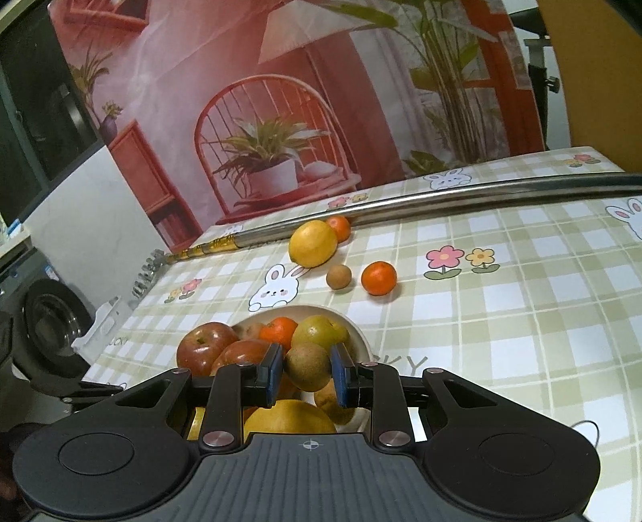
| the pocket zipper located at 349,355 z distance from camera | not found |
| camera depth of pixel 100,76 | 63.6 centimetres |
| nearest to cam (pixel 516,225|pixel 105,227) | pixel 516,225 |
